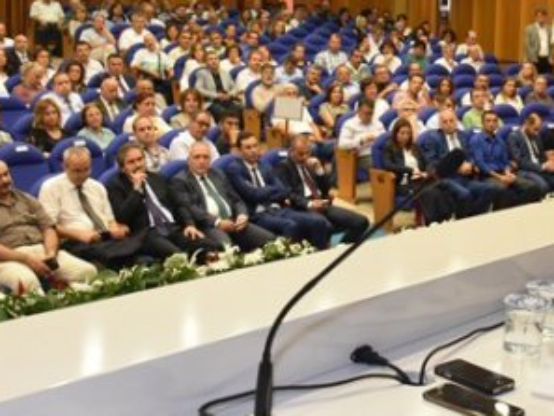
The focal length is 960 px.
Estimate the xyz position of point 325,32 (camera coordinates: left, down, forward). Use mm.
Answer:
(-770, -2807, 15294)

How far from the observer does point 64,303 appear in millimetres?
3433

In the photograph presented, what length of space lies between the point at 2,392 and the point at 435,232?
1495 millimetres

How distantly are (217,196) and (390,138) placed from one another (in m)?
1.96

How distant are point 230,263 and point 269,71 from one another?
269 inches

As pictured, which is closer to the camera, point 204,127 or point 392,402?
point 392,402

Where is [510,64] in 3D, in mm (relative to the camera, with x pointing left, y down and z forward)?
(-3657, -2255, 14707)

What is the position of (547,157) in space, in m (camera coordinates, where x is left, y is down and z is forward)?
(-2.53, -0.46, 8.77)

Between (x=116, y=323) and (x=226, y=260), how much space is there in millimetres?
2034

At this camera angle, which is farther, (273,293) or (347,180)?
(347,180)

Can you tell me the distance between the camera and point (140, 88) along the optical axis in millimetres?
8431

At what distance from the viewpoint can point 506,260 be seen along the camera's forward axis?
2.46 meters

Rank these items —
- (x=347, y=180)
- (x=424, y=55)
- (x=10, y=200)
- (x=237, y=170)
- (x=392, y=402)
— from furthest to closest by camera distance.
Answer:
1. (x=424, y=55)
2. (x=347, y=180)
3. (x=237, y=170)
4. (x=10, y=200)
5. (x=392, y=402)

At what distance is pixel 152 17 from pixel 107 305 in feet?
44.4

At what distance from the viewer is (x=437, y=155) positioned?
7.93 metres

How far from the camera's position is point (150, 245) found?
5987mm

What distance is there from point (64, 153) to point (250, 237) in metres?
1.30

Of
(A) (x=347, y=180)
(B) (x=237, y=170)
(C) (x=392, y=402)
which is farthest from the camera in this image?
(A) (x=347, y=180)

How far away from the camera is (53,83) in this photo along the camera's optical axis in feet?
29.6

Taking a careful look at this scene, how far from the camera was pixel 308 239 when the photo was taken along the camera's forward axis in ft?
22.0

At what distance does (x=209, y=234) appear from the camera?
622 cm

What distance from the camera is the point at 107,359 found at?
1759 mm

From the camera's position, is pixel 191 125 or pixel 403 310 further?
pixel 191 125
